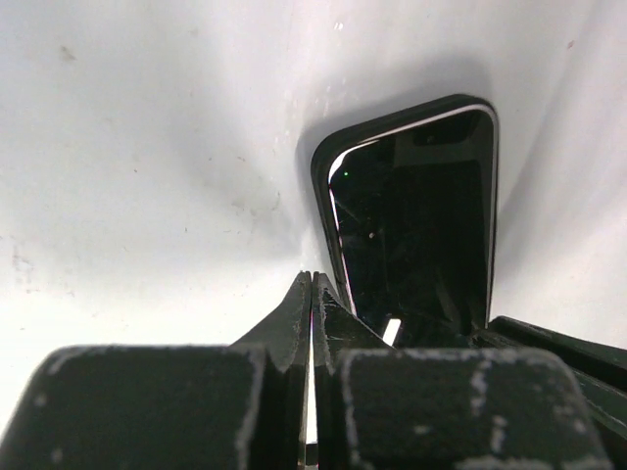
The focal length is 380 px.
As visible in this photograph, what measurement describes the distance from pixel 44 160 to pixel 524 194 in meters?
0.194

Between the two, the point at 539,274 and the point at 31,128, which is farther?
the point at 539,274

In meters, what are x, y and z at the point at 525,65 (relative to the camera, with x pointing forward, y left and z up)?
(0.149, -0.084, 0.066)

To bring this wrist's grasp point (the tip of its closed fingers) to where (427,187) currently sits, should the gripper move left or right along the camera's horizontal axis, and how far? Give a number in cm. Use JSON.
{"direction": "right", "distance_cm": 4.6}

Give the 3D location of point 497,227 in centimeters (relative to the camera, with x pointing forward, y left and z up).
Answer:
(18.4, -8.9, 0.3)

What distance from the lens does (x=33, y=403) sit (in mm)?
31

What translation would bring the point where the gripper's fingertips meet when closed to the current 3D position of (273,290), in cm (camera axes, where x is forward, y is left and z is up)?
(1.5, 1.5, -0.7)

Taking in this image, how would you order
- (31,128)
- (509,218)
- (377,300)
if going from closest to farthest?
(31,128), (377,300), (509,218)

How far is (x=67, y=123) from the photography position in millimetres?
116

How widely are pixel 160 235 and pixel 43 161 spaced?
4.2 cm

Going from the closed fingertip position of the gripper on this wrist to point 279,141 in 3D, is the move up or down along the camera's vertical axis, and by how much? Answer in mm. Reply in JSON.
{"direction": "up", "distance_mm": 50}

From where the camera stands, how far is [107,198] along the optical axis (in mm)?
129

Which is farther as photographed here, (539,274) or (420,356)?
(539,274)

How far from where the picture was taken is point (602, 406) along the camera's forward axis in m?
0.135

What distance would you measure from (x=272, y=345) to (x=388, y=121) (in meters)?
0.092

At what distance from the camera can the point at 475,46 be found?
0.140 m

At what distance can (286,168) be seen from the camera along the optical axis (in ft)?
0.464

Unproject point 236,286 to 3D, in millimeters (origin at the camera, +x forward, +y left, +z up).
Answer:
(158, 32, -22)

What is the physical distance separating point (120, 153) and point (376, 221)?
9.3cm

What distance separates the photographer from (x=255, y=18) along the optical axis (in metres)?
0.117

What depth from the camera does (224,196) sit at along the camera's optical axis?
0.458 ft

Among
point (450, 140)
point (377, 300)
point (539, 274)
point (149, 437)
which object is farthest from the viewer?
point (539, 274)

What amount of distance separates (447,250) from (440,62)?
0.247 ft

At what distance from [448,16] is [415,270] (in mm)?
97

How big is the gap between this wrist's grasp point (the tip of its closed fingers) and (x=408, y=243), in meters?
0.044

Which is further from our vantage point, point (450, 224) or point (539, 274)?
point (539, 274)

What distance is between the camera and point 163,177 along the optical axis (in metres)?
0.131
